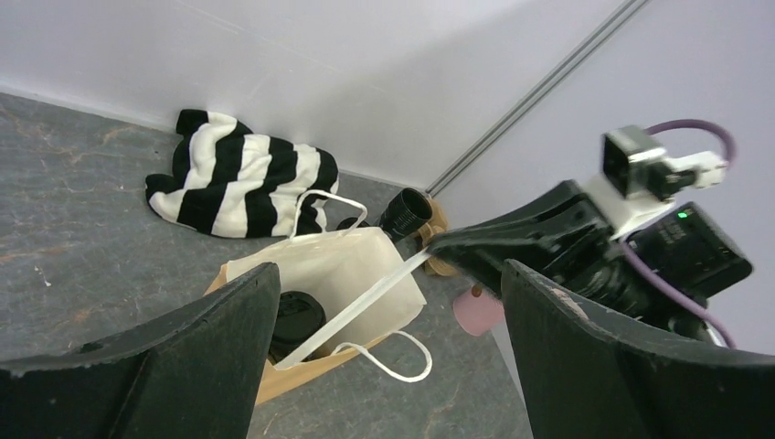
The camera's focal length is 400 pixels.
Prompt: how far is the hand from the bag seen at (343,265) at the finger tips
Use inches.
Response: My estimate: 16.5 in.

